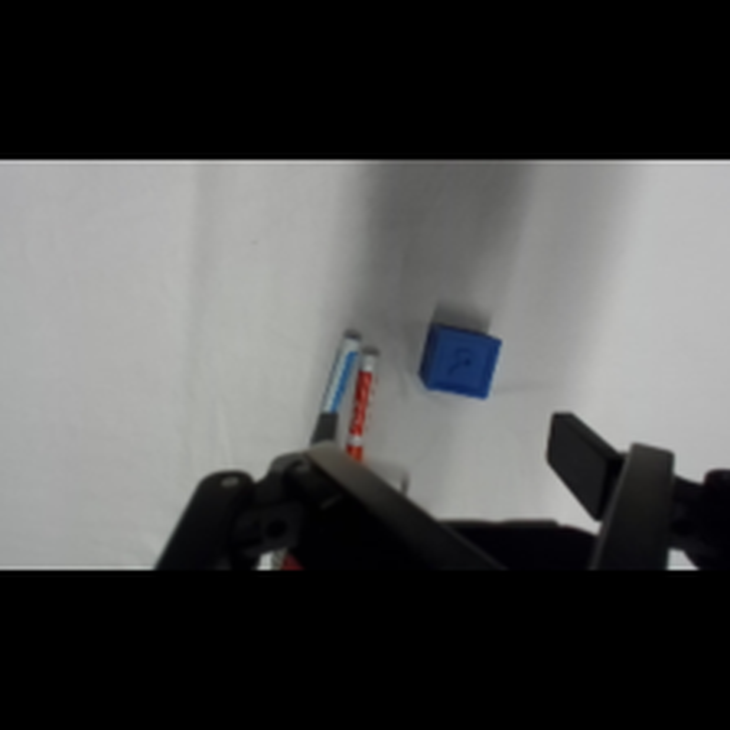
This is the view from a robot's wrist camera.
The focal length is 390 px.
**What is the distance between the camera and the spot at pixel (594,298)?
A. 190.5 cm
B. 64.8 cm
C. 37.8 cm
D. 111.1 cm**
C

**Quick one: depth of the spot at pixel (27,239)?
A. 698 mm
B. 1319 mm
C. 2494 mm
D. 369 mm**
D

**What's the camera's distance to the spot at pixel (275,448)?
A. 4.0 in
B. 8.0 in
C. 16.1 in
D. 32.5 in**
C

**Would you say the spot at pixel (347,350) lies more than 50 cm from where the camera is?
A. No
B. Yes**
A

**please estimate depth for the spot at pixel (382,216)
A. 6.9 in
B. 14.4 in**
B

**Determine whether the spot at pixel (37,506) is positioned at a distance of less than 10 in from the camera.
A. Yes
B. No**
B

